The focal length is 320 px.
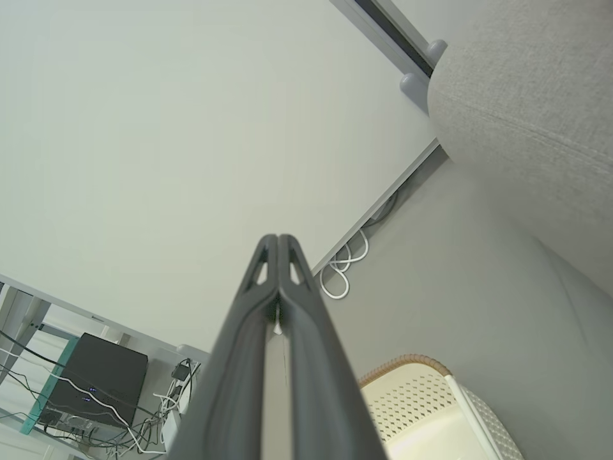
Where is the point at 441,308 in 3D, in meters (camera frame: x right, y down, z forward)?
(0.258, 0.152, 0.620)

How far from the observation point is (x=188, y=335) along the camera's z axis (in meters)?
0.94

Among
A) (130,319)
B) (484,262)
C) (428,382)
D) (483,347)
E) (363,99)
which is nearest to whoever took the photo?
(428,382)

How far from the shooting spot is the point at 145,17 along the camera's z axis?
1.734ft

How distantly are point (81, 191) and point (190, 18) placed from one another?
0.44 meters

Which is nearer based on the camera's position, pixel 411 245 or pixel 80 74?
pixel 80 74

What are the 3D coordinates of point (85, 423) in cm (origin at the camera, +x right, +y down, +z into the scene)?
(-119.2, 104.7, 155.8)

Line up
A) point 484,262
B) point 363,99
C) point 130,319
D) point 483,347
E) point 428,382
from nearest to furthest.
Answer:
point 428,382 → point 483,347 → point 484,262 → point 363,99 → point 130,319

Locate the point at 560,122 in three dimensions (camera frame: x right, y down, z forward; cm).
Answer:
(17.5, -7.4, 22.3)

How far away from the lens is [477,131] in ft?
1.03

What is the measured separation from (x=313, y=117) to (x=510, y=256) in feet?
1.50

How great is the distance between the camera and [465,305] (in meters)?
0.58

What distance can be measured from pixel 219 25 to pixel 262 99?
15.1 centimetres

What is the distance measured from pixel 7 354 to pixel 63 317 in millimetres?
1018

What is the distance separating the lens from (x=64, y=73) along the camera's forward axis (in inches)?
21.41

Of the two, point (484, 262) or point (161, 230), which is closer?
point (484, 262)

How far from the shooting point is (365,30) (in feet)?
2.00

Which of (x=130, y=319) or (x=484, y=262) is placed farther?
(x=130, y=319)

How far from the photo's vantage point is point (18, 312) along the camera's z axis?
988 millimetres

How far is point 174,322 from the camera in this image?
900mm

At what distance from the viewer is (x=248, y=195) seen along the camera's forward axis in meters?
0.74

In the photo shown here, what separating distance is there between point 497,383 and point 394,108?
54.9 centimetres

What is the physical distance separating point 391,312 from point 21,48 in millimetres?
898
